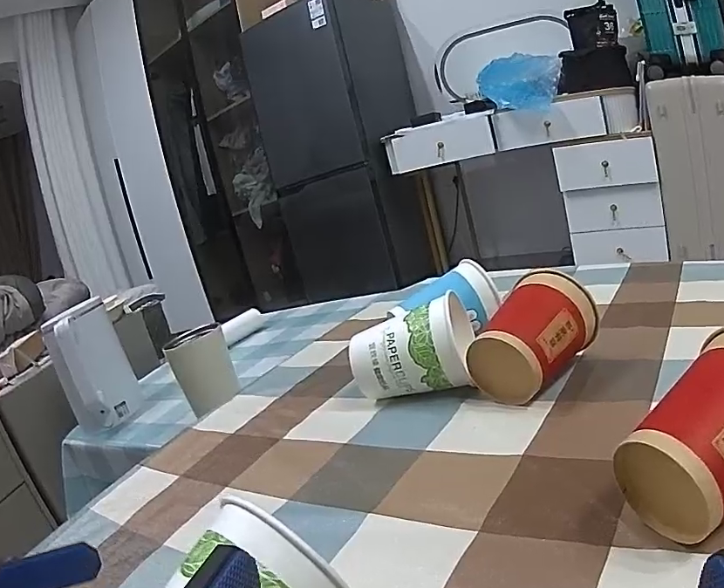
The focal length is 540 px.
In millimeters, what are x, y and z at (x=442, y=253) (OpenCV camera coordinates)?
(365, -189, 2449)

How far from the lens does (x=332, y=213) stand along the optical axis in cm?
233.4

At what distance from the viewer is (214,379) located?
0.683 m

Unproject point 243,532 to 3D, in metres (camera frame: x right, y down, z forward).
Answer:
(-0.044, 0.080, 0.171)

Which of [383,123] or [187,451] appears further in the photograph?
[383,123]

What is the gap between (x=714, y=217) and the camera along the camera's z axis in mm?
1499

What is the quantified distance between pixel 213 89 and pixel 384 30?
0.960 m

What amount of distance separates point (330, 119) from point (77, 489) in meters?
1.737

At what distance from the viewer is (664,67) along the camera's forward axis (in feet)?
4.968

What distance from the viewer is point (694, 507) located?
15.8 centimetres

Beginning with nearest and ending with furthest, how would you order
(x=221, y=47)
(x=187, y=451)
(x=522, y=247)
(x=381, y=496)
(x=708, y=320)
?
(x=381, y=496), (x=708, y=320), (x=187, y=451), (x=522, y=247), (x=221, y=47)

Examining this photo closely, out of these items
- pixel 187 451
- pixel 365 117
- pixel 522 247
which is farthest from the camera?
pixel 522 247

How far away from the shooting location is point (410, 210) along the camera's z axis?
2364mm

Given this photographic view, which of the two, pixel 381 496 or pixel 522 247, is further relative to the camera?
pixel 522 247

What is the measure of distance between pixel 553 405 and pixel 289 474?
7.19 inches

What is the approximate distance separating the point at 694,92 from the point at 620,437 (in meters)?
1.649

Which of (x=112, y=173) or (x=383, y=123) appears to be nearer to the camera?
(x=383, y=123)

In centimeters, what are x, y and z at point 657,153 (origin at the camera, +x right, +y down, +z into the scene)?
(94.4, -51.4, 156.0)

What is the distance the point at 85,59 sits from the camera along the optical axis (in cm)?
319.9

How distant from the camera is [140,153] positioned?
3.143 metres

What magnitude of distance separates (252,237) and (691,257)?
2.121 metres

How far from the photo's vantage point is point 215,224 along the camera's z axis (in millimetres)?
2992

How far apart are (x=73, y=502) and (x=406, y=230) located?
1737 mm
